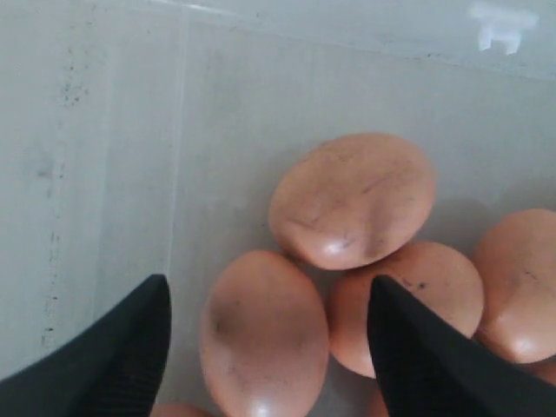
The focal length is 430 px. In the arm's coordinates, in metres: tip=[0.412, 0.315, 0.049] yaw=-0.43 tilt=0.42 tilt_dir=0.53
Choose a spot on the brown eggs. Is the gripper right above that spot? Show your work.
Brown eggs: at (265, 334)
Where the gripper would land: (270, 299)
Offset right in the picture ~ -0.003 m
Offset up in the picture ~ -0.009 m
Picture right, in the arm's axes = (cos(yaw), sin(yaw)) = (cos(-0.43), sin(-0.43)) = (0.909, -0.417)
Picture up, in the arm's axes = (-sin(yaw), cos(yaw)) = (0.417, 0.909)
Move = offset right * picture right + offset up * picture up = -0.003 * (0.909, -0.417) + (-0.009) * (0.417, 0.909) = (-0.006, -0.007) m
New position = tip + move = (0.412, 0.315) + (-0.006, -0.007) = (0.406, 0.308) m
Length of the move = sqrt((-0.006)**2 + (-0.007)**2) = 0.009 m
Lined up (within 0.02 m)? 0.009 < 0.02, so yes
